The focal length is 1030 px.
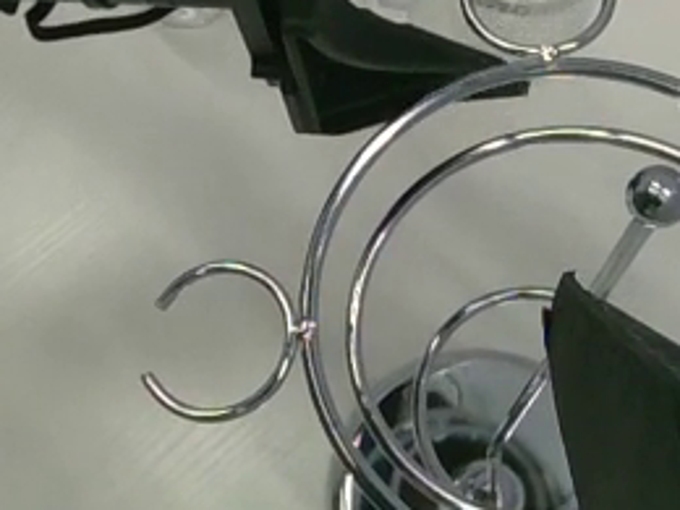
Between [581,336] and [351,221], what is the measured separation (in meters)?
0.42

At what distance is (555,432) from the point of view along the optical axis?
500 mm

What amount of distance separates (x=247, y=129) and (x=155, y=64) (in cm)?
7.3

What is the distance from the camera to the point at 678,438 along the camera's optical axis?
102 millimetres

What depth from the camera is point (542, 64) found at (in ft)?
1.03

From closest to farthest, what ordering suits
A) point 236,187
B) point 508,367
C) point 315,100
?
point 315,100, point 508,367, point 236,187

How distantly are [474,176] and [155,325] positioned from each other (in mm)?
191

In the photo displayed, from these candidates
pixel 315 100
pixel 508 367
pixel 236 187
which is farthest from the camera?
pixel 236 187

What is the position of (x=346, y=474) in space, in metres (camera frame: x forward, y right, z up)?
(0.497, 0.003, -0.104)

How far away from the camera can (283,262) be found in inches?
21.69

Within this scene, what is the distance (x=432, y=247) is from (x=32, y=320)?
21.6 centimetres

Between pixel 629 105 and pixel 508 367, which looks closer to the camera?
pixel 508 367

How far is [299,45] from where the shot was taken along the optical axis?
12.68 inches

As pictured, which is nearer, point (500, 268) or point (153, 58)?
point (500, 268)

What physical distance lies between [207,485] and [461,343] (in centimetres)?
14.5

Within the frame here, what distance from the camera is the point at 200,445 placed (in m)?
0.51

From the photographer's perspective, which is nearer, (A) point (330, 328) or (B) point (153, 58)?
(A) point (330, 328)

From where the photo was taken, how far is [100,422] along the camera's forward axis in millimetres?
518

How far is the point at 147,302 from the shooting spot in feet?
1.78

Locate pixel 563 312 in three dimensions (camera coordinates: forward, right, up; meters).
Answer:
(0.144, 0.031, -0.008)

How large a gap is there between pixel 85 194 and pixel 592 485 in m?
0.47

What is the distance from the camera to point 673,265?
548mm

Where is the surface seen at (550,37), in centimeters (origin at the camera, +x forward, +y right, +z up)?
(31.6, 6.5, 6.7)
